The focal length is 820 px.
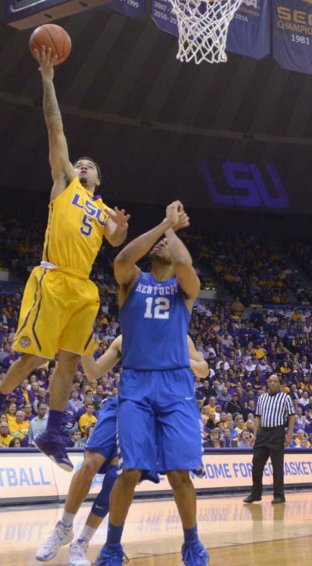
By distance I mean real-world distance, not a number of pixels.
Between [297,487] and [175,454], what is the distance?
10.6 m

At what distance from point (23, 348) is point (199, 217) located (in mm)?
23664

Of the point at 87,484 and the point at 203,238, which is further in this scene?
the point at 203,238

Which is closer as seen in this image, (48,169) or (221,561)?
(221,561)

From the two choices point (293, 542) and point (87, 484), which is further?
point (293, 542)

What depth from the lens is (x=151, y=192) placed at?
2730 centimetres

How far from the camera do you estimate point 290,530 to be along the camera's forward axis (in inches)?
334

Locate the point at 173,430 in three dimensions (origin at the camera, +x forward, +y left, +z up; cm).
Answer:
(530, -11, -94)

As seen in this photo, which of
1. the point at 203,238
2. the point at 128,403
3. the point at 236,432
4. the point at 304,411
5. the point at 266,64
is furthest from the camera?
the point at 203,238

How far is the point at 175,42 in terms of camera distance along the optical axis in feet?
73.2

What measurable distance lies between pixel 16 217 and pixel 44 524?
17764 millimetres

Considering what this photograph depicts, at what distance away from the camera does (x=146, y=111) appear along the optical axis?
24497mm

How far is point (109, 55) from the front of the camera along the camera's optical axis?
22078mm

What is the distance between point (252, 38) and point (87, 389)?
376 inches

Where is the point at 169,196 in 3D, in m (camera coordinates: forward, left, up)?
(27.55, -0.44, 2.91)

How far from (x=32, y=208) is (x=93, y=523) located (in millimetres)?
20895

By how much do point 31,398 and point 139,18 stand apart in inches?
444

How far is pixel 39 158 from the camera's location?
80.9 ft

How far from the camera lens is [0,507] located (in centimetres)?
1066

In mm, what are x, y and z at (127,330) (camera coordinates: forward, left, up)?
(5591, 192, -325)

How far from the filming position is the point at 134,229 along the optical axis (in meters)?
27.8

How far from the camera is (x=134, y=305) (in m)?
5.58

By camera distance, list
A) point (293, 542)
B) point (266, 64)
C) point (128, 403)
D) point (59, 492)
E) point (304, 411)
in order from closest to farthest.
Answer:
point (128, 403)
point (293, 542)
point (59, 492)
point (304, 411)
point (266, 64)
